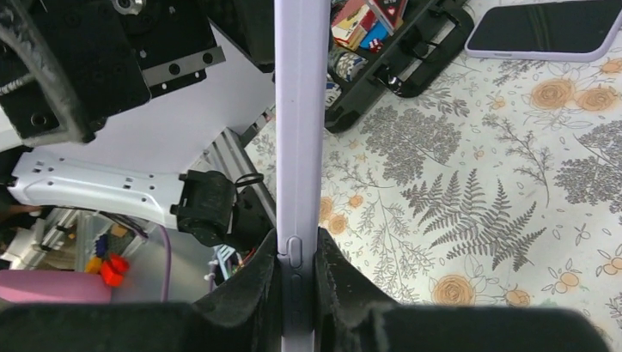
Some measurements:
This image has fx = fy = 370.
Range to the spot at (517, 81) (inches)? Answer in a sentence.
Seen from the camera, the spot at (517, 81) lies at a depth of 17.1 inches.
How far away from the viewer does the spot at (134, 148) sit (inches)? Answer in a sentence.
The camera is separated from the spot at (134, 148) by 29.3 inches.
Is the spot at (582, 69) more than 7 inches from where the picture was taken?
yes
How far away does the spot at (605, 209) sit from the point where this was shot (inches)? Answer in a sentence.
The spot at (605, 209) appears at a camera distance of 12.8 inches.
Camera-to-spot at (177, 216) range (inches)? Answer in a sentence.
Along the camera's viewing axis, the spot at (177, 216) is 18.2 inches out.
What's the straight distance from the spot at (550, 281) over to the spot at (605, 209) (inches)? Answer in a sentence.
The distance of the spot at (550, 281) from the spot at (605, 209) is about 3.1 inches.
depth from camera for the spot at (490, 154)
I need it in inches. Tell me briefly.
The spot at (490, 154) sits 16.2 inches from the camera.
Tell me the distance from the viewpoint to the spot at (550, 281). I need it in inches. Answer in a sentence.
In camera coordinates, the spot at (550, 281) has a depth of 12.7 inches.
